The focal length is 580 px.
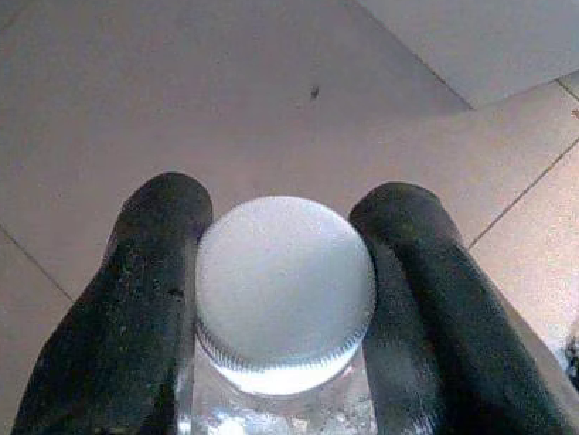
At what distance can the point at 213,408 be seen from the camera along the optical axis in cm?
11.1

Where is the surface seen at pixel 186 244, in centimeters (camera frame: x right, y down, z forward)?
(-1.5, 0.4, 8.3)

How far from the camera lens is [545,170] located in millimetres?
690

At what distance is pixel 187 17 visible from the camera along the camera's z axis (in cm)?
69.0

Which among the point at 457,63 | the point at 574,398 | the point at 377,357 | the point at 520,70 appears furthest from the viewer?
the point at 457,63

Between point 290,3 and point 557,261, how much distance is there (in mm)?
430

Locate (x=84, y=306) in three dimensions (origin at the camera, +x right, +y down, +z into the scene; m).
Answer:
(-0.025, 0.011, 0.068)

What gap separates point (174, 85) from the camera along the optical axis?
692 mm

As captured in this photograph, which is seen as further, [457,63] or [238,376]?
[457,63]

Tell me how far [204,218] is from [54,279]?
0.677 meters

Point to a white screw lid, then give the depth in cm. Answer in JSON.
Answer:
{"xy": [285, 289], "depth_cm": 8.4}

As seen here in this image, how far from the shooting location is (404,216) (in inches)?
3.61

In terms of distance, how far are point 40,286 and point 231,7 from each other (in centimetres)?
42.1

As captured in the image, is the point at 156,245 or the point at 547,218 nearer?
the point at 156,245

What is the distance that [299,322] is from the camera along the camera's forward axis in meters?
0.082

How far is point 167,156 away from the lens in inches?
27.35

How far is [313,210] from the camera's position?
9.1 centimetres
